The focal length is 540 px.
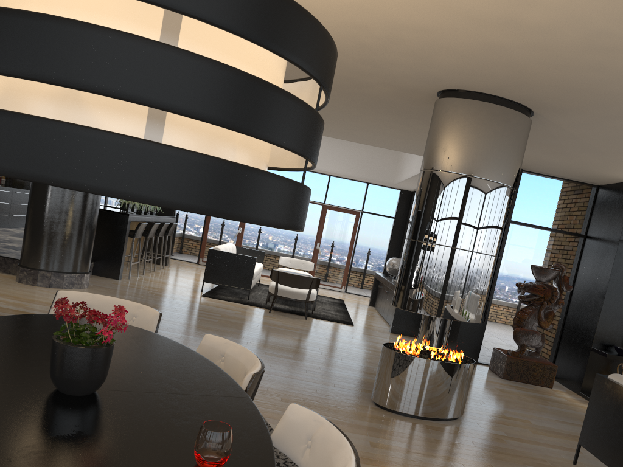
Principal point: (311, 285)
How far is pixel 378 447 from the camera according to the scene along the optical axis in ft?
12.4

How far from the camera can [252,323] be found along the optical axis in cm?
724

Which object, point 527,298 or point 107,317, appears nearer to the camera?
point 107,317

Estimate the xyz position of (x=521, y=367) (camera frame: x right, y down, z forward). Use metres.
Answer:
(2.67, 1.05, 6.85)

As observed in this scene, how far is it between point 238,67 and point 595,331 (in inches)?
280

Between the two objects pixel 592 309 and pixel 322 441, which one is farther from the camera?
pixel 592 309

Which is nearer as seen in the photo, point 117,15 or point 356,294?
point 117,15

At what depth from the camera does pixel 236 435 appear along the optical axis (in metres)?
1.62

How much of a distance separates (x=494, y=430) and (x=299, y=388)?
1.75 m

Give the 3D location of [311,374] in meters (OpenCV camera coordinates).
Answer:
(0.00, 0.89, 5.31)

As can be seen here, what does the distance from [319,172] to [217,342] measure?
10709 mm

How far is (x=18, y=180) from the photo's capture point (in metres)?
11.4

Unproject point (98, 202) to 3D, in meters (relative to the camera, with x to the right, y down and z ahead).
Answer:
(-2.89, -1.11, 7.27)

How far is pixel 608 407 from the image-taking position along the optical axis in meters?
3.93

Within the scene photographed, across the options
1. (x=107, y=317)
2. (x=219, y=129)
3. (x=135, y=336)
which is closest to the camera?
(x=219, y=129)

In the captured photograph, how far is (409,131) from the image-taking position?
6243 millimetres

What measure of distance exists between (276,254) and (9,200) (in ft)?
21.9

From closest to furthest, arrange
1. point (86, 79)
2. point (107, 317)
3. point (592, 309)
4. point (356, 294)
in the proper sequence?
point (86, 79) → point (107, 317) → point (592, 309) → point (356, 294)

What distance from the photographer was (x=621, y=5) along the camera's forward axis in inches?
100

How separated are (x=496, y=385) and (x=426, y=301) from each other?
2.59 m

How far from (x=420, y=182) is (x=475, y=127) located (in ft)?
1.97

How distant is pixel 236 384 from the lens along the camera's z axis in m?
2.10

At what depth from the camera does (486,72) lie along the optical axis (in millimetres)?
3810
